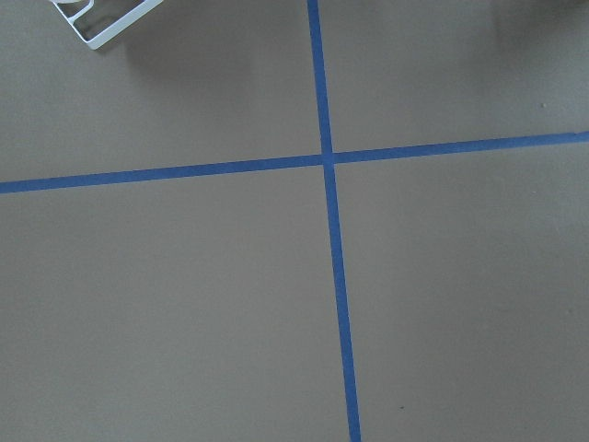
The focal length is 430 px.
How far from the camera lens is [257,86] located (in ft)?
1.287

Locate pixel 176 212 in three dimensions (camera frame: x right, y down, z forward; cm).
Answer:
(-10.7, -1.0, 38.5)

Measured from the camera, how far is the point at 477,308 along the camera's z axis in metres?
0.387

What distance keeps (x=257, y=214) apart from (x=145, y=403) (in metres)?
0.194

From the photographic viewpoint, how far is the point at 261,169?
0.388 metres

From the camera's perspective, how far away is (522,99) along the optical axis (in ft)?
1.301

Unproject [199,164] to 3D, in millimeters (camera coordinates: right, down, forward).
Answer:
(-87, -54, 388)

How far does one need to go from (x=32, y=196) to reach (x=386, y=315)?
33.5cm

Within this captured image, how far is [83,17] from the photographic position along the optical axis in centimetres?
38.6

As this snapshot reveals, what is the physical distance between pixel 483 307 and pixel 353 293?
118 millimetres

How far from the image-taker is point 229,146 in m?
0.389

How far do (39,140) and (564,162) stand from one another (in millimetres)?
481

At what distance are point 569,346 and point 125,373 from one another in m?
0.399

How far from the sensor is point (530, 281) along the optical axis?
389 millimetres

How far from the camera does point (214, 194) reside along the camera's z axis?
1.268 feet

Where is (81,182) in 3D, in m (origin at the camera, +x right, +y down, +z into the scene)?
(-0.192, -0.037, 0.385)

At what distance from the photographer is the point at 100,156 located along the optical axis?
0.386 m

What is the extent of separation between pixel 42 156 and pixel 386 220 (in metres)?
0.315
